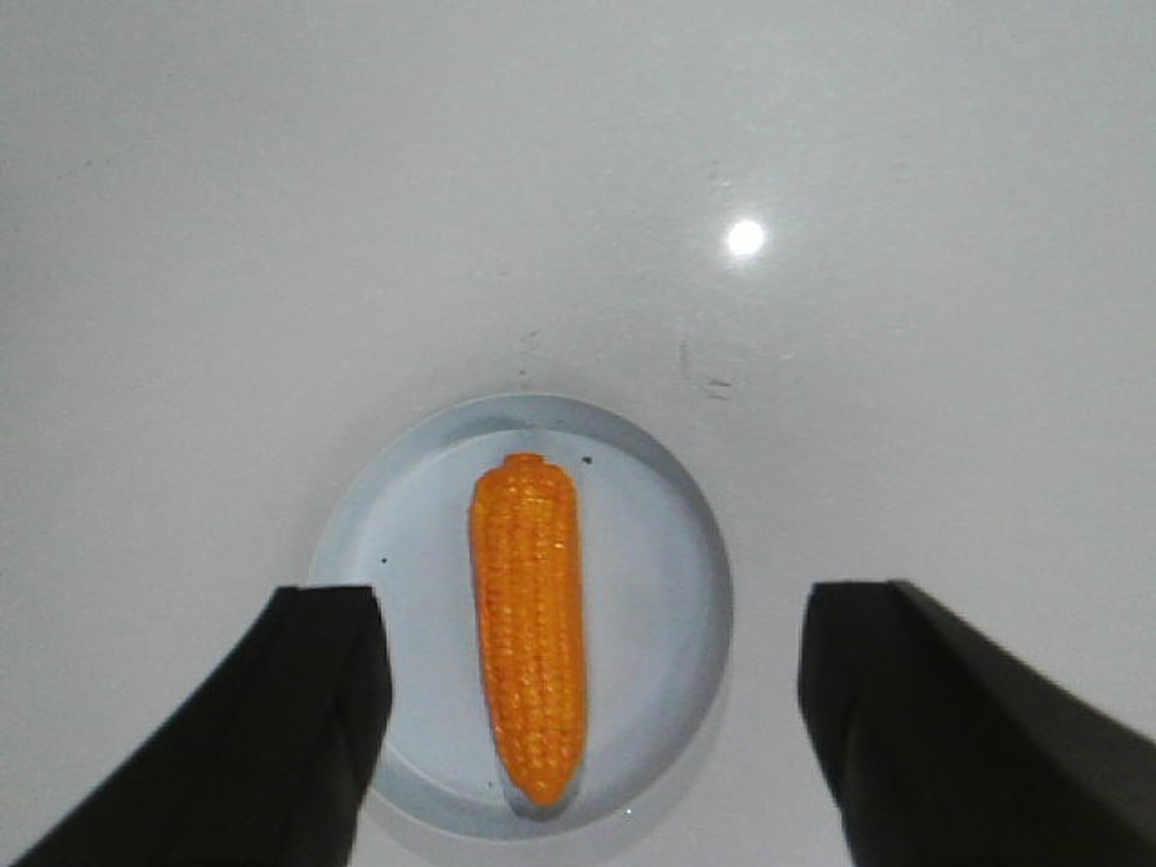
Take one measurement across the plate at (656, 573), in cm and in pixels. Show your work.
True size ≈ 18.2 cm
Opposite edges: (470, 404), (592, 820)
Apparent size = √((592 - 470)² + (820 - 404)²) = 434 px
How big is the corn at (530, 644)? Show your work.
True size ≈ 13.6 cm
Opposite edges: (519, 453), (540, 807)
Apparent size = √((540 - 519)² + (807 - 453)²) = 355 px
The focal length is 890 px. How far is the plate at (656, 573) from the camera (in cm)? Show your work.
Depth = focal length · true size / apparent size = 890 · 18.2 / 434 = 37.3 cm
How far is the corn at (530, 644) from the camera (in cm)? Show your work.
Depth = focal length · true size / apparent size = 890 · 13.6 / 355 = 34.1 cm
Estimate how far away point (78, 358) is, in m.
0.45
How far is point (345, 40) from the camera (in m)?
0.47
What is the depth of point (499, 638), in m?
0.34
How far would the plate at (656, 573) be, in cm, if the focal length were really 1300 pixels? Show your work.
Depth = focal length · true size / apparent size = 1300 · 18.2 / 434 = 54.5 cm
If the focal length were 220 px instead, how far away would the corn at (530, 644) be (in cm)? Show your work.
Depth = focal length · true size / apparent size = 220 · 13.6 / 355 = 8.4 cm
